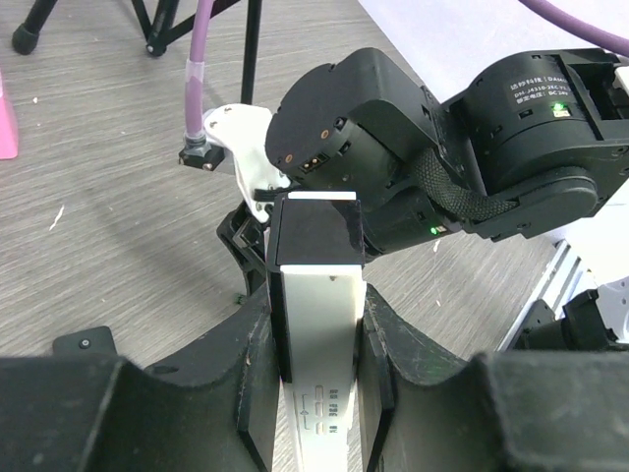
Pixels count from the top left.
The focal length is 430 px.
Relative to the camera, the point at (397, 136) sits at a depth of 18.5 cm.
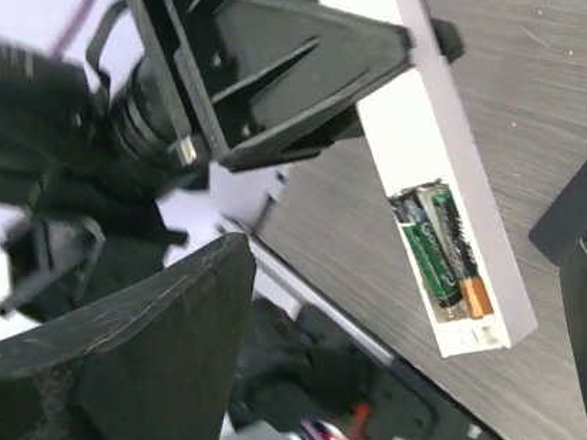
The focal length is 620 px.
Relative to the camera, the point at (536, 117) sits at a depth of 46.8 cm.
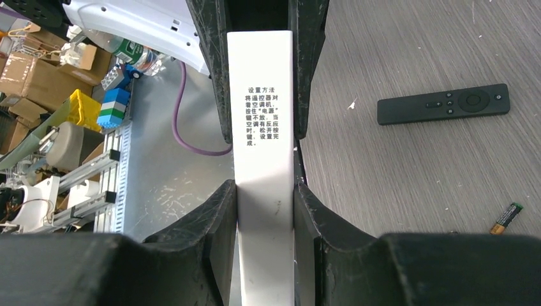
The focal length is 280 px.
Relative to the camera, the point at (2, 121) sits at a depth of 269.6 cm.
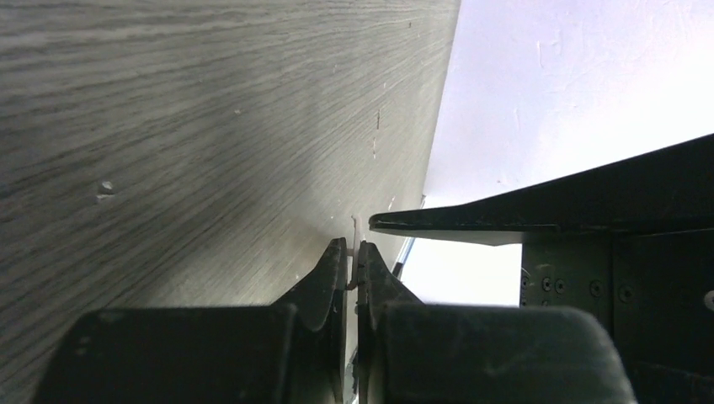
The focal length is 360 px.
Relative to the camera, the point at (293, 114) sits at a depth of 14.1 cm.
